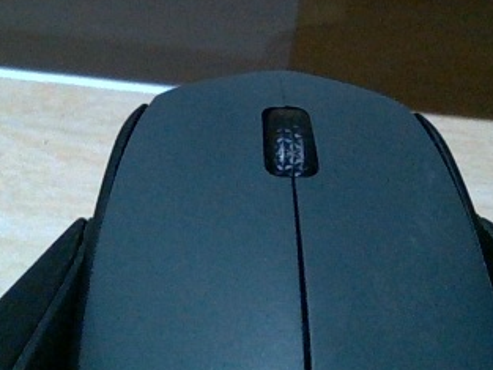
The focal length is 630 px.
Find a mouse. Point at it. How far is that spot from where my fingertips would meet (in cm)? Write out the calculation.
Where the fingertips would meet: pixel (265, 238), depth ≈ 10.0 cm
Mouse: pixel (290, 309), depth ≈ 7.8 cm
Ahead = object depth − fingertip depth = 7.8 − 10.0 = -2.2 cm
Right of the fingertips ≈ 0.1 cm
Down from the fingertips ≈ 0.4 cm
Total distance = √(ahead² + right² + down²) = √((-2.2)² + 0.1² + 0.4²) = 2.2 cm
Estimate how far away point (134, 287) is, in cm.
8.3
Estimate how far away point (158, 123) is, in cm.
10.7
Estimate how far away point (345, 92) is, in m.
0.112
